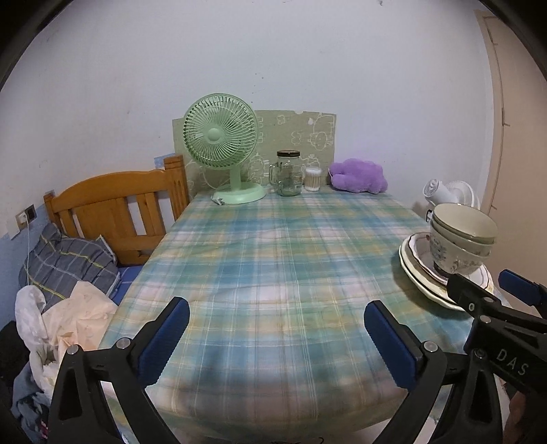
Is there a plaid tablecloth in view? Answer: yes
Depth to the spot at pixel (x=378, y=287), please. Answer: 11.5 inches
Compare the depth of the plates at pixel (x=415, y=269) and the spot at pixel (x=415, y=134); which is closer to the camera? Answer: the plates at pixel (x=415, y=269)
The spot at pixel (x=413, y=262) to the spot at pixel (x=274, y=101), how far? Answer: 25.4 inches
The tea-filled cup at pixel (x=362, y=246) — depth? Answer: I'd need a view that shows the tea-filled cup, and this one doesn't.
